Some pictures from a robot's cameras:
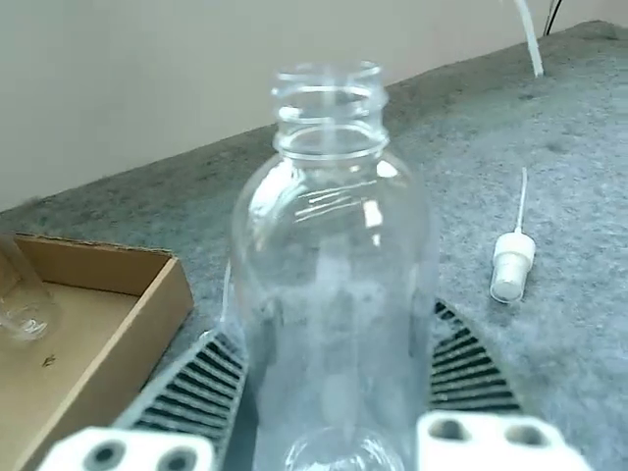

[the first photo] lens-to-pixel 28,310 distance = 0.292 metres
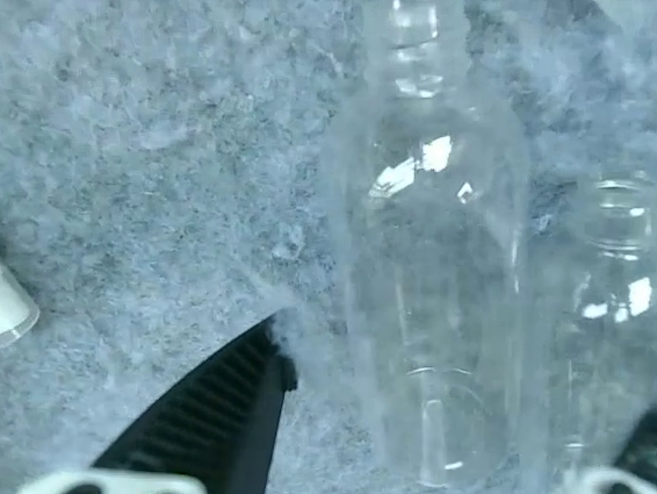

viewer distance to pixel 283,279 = 0.149 metres
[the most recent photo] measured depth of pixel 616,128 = 0.124 metres
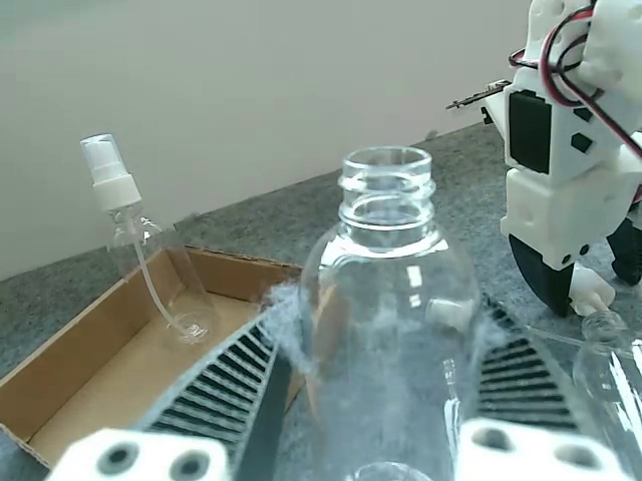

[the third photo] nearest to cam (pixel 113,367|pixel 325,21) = Pixel 113,367
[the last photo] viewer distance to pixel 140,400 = 0.279 metres
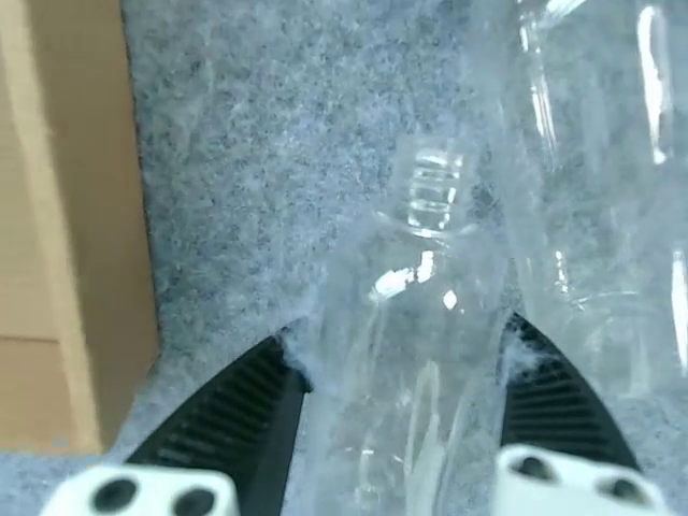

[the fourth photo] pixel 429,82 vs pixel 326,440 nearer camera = Pixel 429,82
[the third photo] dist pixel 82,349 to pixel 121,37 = 0.249 metres
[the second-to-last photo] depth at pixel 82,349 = 0.289 metres
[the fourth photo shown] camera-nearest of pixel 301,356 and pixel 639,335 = Pixel 301,356
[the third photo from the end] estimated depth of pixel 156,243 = 0.143 metres
